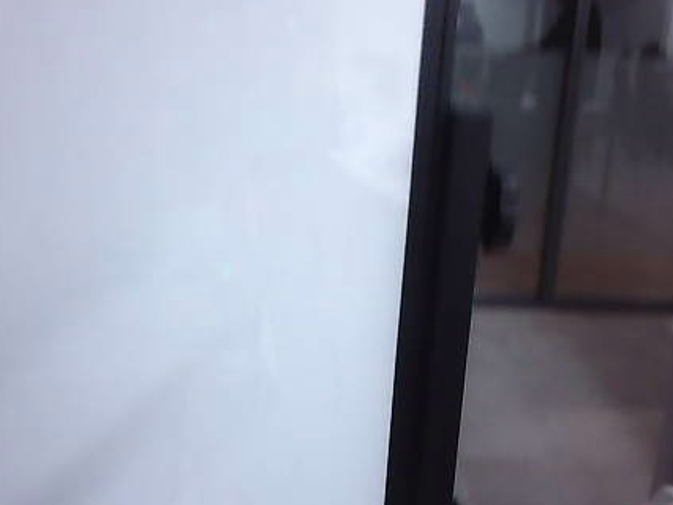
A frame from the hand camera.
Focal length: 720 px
Input: Report the depth value at the point at (212, 226).
A. 3.238 m
B. 1.579 m
C. 0.770 m
D. 0.375 m
Output: D.
Input: closest to cam between the point at (627, 70) and the point at (299, 128)?
A. the point at (627, 70)
B. the point at (299, 128)
Output: B.
Input: How long would a straight line from the point at (583, 447) to the point at (648, 310) be?
A. 0.601 m
B. 1.177 m
Output: B.
Input: For the point at (583, 447) and the point at (373, 155), whose distance to the camera is larger?
A. the point at (373, 155)
B. the point at (583, 447)
Output: B.
Input: dist the point at (627, 70) to the point at (373, 155)?
A. 2.665 m
B. 5.037 m
C. 9.522 m
D. 17.998 m
Output: A.
Input: how much farther is the point at (648, 310) compared to the point at (267, 357)
A. 1.689 m
B. 2.647 m
C. 1.078 m
Output: B.
Input: Distance, the point at (267, 357) to the point at (212, 226)?
A. 0.130 m
B. 0.080 m
C. 0.337 m
D. 0.209 m
Output: B.
